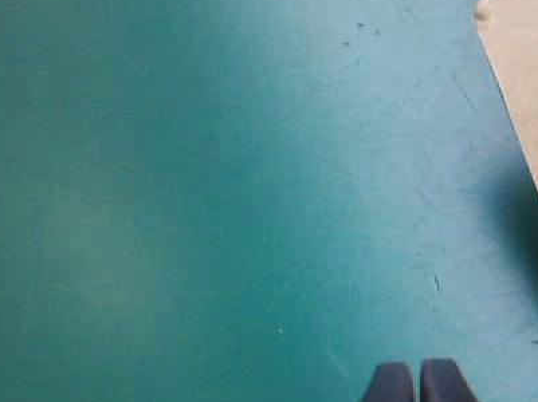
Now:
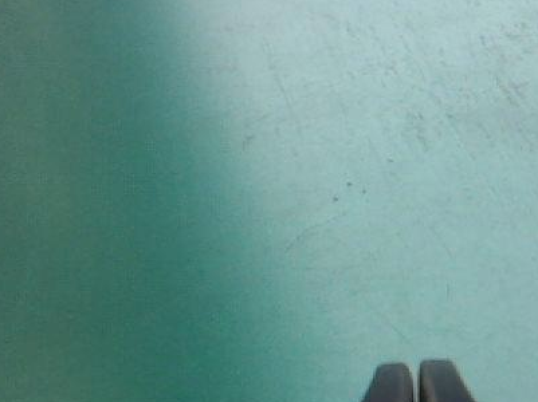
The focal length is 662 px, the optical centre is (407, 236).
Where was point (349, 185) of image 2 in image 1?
[361, 26]
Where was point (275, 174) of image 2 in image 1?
[280, 15]
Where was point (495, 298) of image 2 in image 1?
[519, 153]
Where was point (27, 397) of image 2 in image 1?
[65, 268]
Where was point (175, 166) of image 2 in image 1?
[170, 9]
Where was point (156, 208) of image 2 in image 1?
[158, 60]
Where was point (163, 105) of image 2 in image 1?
out of view
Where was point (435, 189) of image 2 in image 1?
[454, 27]
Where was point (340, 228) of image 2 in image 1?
[354, 79]
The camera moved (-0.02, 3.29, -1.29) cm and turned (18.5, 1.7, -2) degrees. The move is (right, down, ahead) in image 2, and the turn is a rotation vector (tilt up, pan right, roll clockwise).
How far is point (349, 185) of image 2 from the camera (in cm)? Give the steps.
Match in image 1: (361, 26)
Lens distortion: small
With the camera's turn undone = (361, 26) rotated by (-18.5, -1.7, 2) degrees = (347, 244)
Parallax in y = 244 − 185 = 59 px
Pixels from centre = 244 − 236 = 8 px
Depth = (focal length × move down − pixels from centre × move ahead) / parallax = (662 × 3.29 − 8 × (-1.29)) / 59 = (2177.98 − (-10.32)) / 59 = 2188.3 / 59 = 37.1 cm
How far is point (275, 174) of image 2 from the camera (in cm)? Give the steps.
Match in image 1: (280, 15)
Lens distortion: small
With the camera's turn undone = (280, 15) rotated by (-18.5, -1.7, 2) degrees = (270, 231)
Parallax in y = 231 − 174 = 57 px
Pixels from centre = 231 − 236 = -5 px
Depth = (focal length × move down − pixels from centre × move ahead) / parallax = (662 × 3.29 − (-5) × (-1.29)) / 57 = (2177.98 − 6.45) / 57 = 2171.53 / 57 = 38.1 cm
